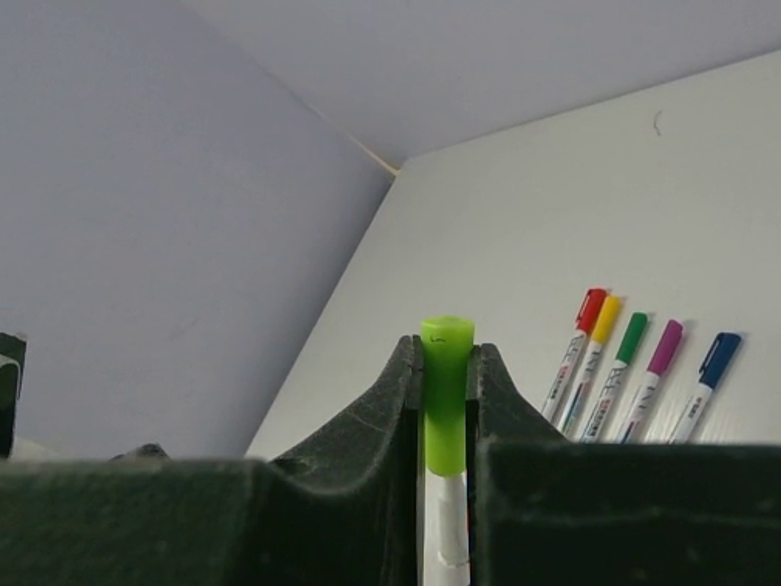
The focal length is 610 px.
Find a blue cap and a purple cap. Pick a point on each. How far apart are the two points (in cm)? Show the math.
Blue cap: at (726, 344), depth ≈ 40.9 cm
Purple cap: at (671, 337), depth ≈ 43.7 cm
Difference across the image ≈ 2.8 cm
Depth difference = 43.7 - 40.9 = 2.8 cm
Straight-line distance = √(difference across the image² + depth difference²) = √(2.8² + 2.8²) = 4.0 cm
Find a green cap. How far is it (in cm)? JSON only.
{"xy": [447, 336], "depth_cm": 13.8}
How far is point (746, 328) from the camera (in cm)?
41.1
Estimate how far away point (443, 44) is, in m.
0.702
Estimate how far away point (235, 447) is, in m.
0.845
